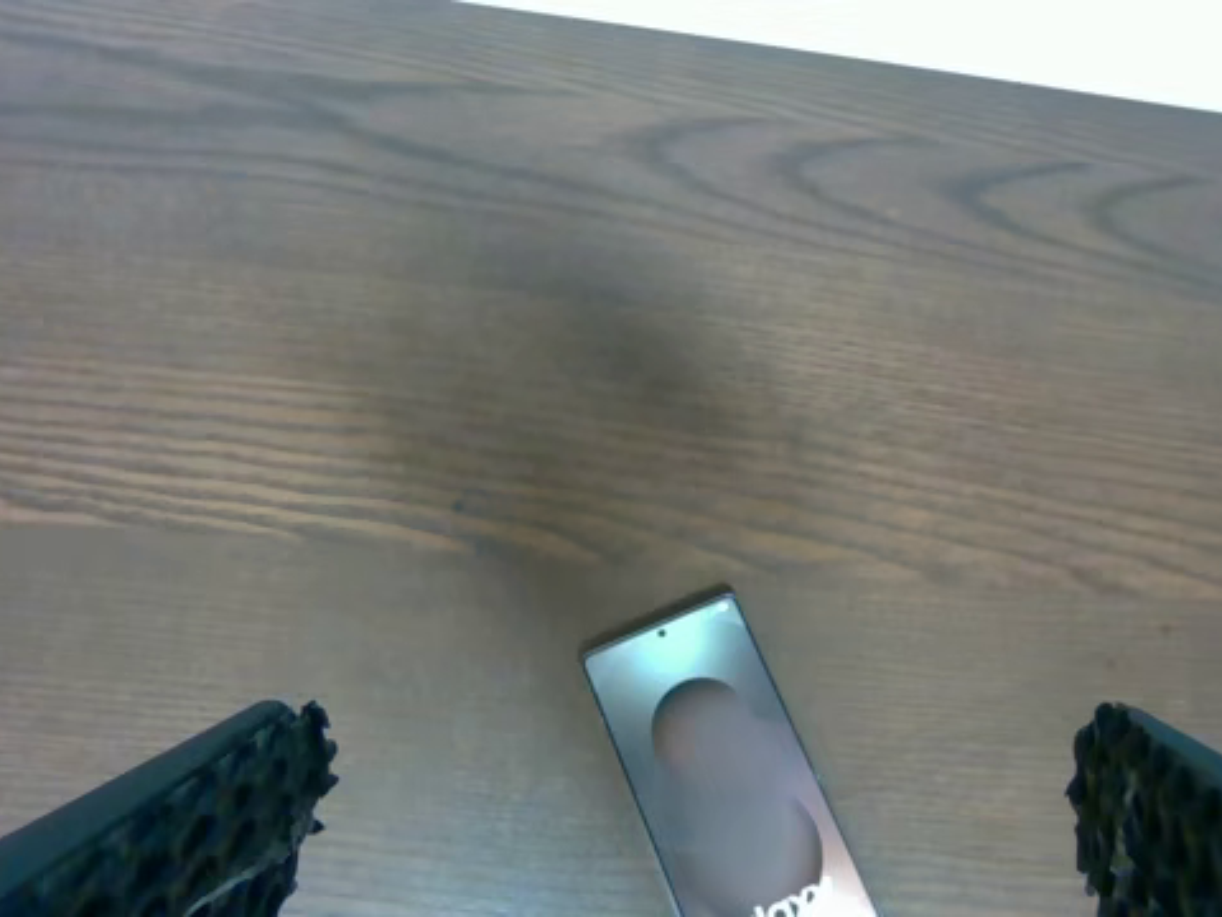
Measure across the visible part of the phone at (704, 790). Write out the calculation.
Physical size ≈ 7.3 cm
Edges: (644, 817), (800, 749)
Size in the image = √((800 − 644)² + (817 − 749)²) = 170 px
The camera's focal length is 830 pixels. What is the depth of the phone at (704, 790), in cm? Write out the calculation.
Depth = focal length × physical size / size in the image = 830 × 7.3 / 170 = 35.6 cm
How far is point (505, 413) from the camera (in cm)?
41.6
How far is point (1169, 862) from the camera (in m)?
0.082
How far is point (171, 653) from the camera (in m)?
0.352
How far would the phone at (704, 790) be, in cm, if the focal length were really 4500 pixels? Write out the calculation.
Depth = focal length × physical size / size in the image = 4500 × 7.3 / 170 = 193.2 cm
